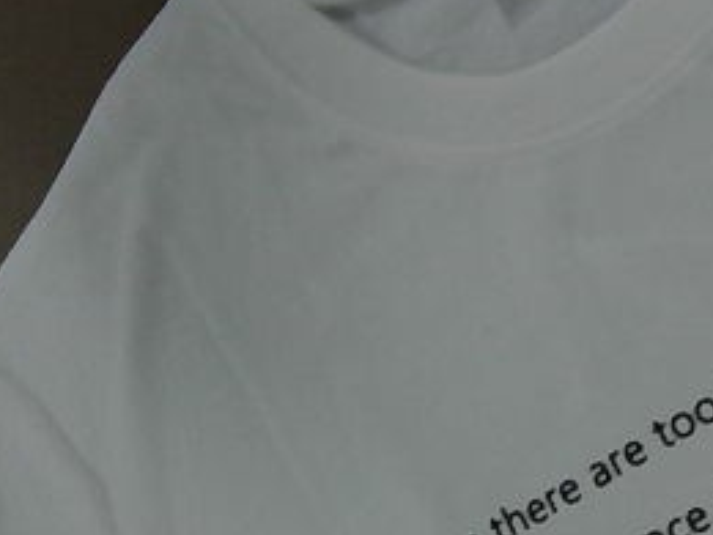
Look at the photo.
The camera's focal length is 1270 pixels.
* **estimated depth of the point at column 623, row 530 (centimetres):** 31.9
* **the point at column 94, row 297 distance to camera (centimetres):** 42.1
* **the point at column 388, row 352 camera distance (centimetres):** 36.1
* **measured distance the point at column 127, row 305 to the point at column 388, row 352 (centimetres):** 9.6
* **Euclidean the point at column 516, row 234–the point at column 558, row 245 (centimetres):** 1.2
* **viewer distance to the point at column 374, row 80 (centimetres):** 36.7
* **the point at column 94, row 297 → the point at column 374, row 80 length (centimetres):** 12.0
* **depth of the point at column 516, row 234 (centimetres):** 34.1
